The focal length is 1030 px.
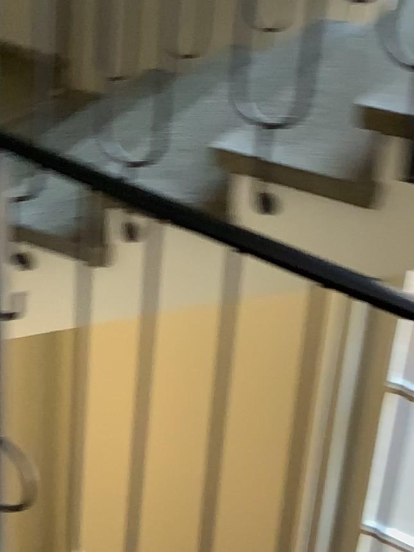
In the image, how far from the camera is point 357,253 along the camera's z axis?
2.13 metres

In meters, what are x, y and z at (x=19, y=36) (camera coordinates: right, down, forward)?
(-0.87, -1.11, 4.64)

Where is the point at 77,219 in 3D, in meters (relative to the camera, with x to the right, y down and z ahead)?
(-0.31, -0.14, 2.46)

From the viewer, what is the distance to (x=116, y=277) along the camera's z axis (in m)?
2.42

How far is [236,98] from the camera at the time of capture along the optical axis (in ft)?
9.07

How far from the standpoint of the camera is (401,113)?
1.94 meters

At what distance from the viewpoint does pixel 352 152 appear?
2107 millimetres

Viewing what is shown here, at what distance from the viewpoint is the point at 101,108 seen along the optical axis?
3.36 meters

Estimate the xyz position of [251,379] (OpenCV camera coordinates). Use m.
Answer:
(0.20, 0.45, 4.63)

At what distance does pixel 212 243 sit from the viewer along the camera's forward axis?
228cm

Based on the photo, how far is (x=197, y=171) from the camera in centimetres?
236

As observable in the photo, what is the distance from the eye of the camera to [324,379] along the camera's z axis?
4.61m
